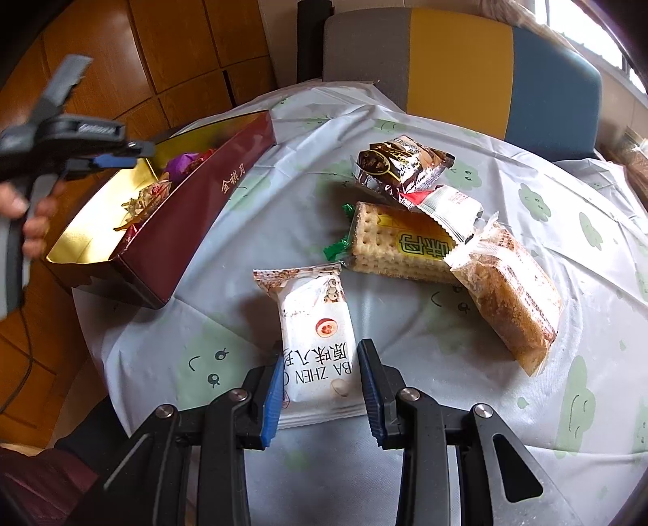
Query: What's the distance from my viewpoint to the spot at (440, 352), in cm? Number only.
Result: 11.8
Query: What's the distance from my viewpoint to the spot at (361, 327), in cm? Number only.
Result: 13.1
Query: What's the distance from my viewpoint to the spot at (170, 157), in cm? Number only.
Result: 33.7
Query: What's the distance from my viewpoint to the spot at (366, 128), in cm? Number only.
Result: 29.5
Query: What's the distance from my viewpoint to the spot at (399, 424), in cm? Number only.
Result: 6.7
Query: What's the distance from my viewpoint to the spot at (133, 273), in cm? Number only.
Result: 12.3
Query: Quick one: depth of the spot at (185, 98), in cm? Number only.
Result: 75.9
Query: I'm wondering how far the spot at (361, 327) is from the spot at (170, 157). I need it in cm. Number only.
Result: 43.0
